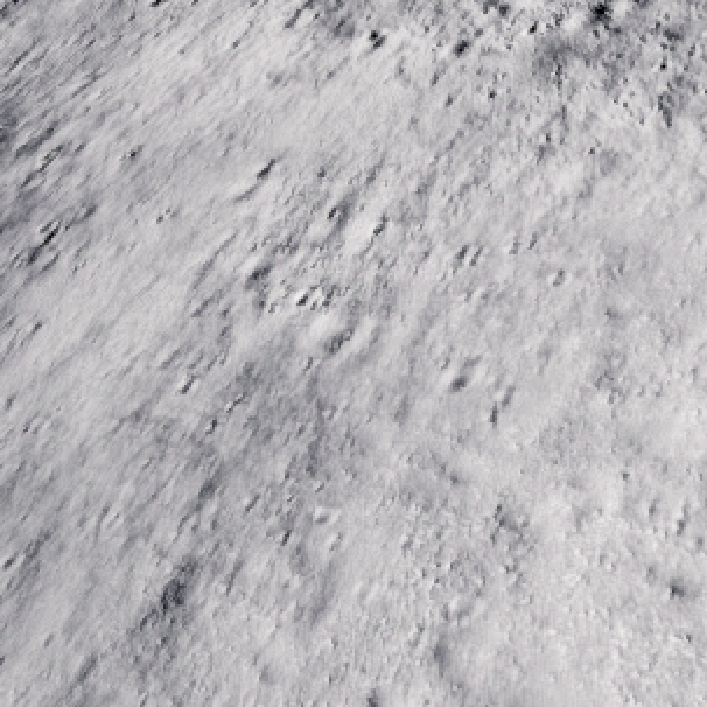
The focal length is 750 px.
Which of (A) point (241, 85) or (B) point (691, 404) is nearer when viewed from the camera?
(B) point (691, 404)

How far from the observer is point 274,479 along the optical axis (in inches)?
554

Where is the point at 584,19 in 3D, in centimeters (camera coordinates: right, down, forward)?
(684, -964, 2248)

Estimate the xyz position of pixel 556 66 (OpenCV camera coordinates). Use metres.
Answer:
(5.69, -7.83, 21.20)

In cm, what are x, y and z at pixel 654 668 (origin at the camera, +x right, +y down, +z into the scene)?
(338, 354, 780)

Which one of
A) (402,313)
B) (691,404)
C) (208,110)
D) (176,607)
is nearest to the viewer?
(691,404)

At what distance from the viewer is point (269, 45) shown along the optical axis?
1343 inches

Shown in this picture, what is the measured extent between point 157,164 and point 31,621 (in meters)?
19.0

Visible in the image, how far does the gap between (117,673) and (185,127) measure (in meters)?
23.2

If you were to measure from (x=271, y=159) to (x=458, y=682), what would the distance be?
19.6 meters

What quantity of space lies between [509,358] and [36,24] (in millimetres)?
55033

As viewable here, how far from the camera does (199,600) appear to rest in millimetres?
12447

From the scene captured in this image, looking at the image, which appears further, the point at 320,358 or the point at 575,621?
the point at 320,358

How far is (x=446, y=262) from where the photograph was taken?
16.8m

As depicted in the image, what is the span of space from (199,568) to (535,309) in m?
7.79

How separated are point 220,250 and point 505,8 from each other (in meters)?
13.0

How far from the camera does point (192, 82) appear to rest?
3435 centimetres

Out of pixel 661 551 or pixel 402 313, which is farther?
pixel 402 313

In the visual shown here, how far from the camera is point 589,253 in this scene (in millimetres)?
14674

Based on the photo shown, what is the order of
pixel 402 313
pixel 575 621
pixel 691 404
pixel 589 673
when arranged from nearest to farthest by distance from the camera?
pixel 589 673 → pixel 575 621 → pixel 691 404 → pixel 402 313

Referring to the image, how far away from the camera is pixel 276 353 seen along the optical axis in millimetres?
17220

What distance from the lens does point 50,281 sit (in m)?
24.8

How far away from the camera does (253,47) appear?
3486 cm
